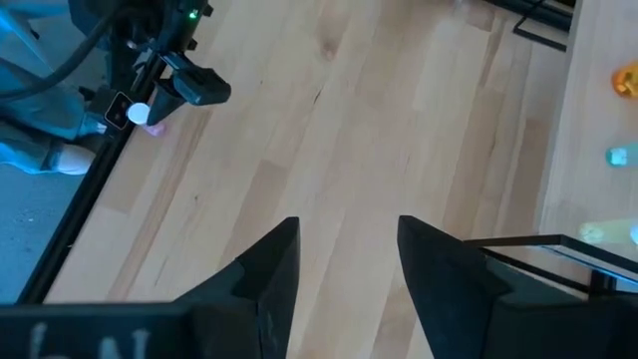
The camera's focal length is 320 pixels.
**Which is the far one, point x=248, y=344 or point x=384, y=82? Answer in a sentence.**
Between point x=384, y=82 and point x=248, y=344, the one that lies farther from the camera is point x=384, y=82.

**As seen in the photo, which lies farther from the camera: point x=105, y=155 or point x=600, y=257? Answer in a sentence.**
Of point x=105, y=155 and point x=600, y=257, the one sitting further away is point x=105, y=155.

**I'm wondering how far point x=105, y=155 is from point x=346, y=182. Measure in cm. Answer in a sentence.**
Point x=346, y=182 and point x=105, y=155 are 34.8 centimeters apart.

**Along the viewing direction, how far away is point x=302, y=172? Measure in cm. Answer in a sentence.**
Point x=302, y=172 sits 47.6 centimeters from the camera.

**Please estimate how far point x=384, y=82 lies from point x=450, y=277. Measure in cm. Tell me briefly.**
Straight-line distance, point x=384, y=82 to point x=450, y=277: 48.6 centimeters.

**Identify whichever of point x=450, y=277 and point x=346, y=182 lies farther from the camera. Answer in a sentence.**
When point x=450, y=277 and point x=346, y=182 are compared by camera distance, the farther is point x=346, y=182.

